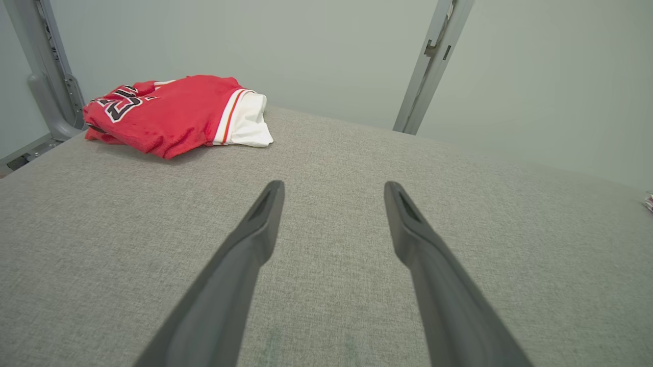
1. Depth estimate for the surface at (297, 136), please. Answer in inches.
about 13.7 in
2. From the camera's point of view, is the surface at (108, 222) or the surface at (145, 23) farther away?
the surface at (145, 23)
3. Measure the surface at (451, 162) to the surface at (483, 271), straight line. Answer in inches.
about 7.6 in
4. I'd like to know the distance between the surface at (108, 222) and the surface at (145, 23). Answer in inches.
about 26.8 in
